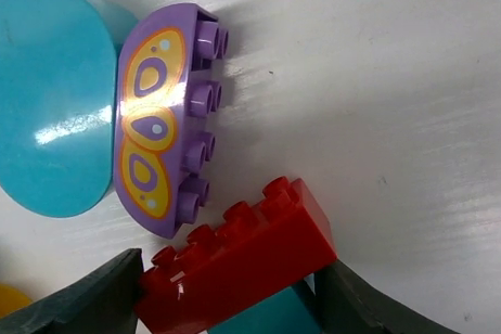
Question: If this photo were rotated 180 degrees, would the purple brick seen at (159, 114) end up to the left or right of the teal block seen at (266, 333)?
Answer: Right.

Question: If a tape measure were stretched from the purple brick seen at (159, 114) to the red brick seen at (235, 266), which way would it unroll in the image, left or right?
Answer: Right.

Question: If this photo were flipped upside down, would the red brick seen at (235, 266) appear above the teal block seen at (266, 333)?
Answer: No.

